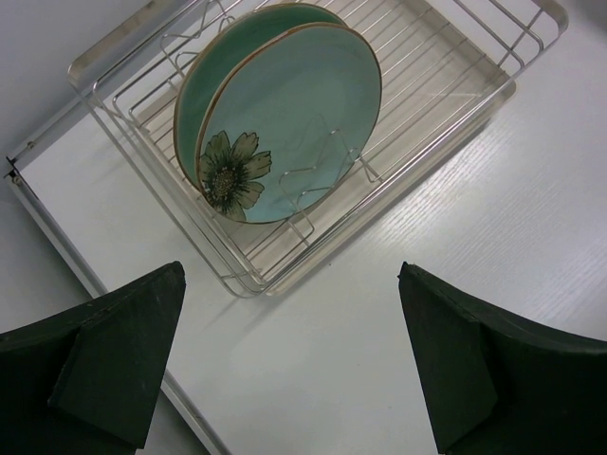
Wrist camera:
To be at the dish rack located at (x=448, y=76), must the mint-green plate located at (x=264, y=24) go farther from the camera or closer to it?
Answer: farther
To keep away from the dish rack located at (x=448, y=76), should the gripper head left or head right?
Answer: left
Quick one: left or right to back the gripper off from the mint-green plate located at (x=264, y=24)?
Answer: right
